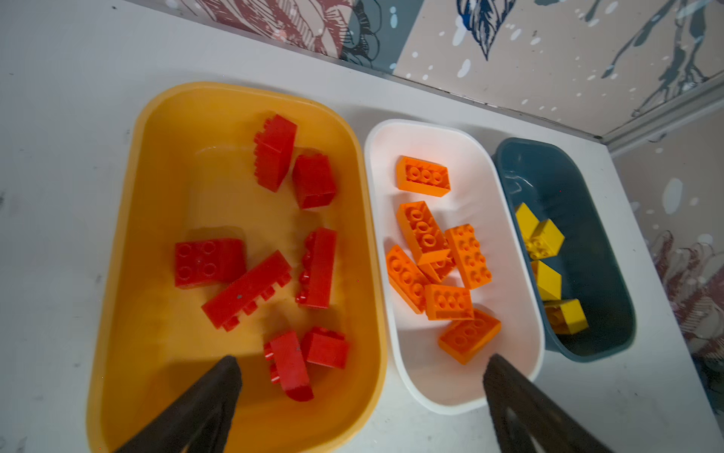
How far are the gripper fingertips from the white tub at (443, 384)? Report lengths in cm. Answer in JSON.
Answer:
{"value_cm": 17.8}
